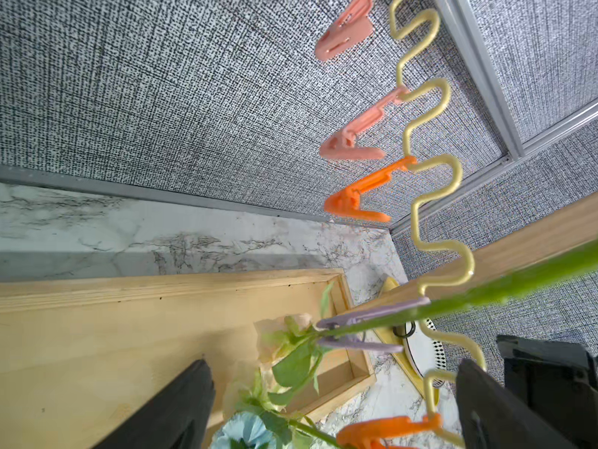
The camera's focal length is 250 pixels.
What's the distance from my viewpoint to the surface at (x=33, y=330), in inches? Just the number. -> 11.8
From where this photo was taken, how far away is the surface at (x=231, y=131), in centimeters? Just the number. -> 43.5
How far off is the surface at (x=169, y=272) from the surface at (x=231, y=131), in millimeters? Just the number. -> 231
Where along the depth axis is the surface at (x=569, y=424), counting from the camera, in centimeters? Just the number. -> 17.2
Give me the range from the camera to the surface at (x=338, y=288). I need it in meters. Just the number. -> 0.567
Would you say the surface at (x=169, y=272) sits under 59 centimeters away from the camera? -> yes
